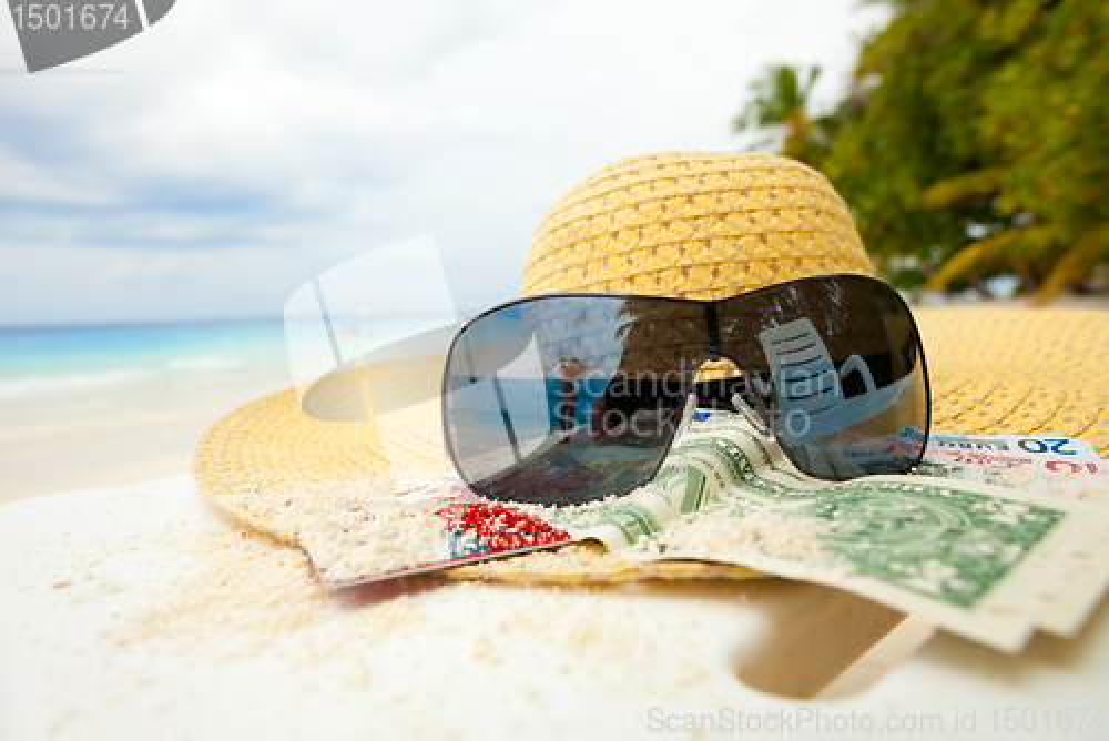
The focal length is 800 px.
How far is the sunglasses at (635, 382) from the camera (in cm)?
25.5
